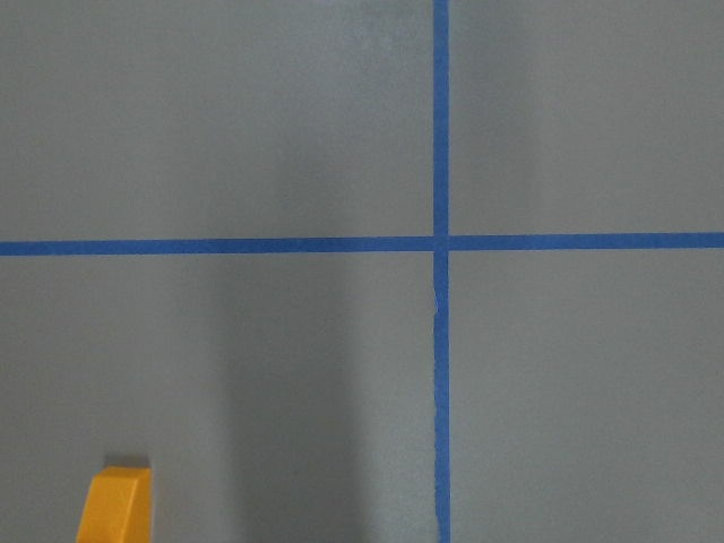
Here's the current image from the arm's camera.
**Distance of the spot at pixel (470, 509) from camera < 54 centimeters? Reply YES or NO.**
YES

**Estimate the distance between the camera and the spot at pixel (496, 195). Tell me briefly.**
34.4 centimeters from the camera.

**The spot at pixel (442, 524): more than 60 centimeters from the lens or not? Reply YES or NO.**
NO

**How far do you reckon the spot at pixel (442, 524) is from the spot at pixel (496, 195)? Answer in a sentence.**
The distance is about 22.2 centimeters.

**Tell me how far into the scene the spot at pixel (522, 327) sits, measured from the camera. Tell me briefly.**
Roughly 34.5 centimeters.

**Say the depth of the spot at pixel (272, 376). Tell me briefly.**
35.6 centimeters or so.

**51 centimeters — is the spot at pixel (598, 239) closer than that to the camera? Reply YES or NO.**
YES

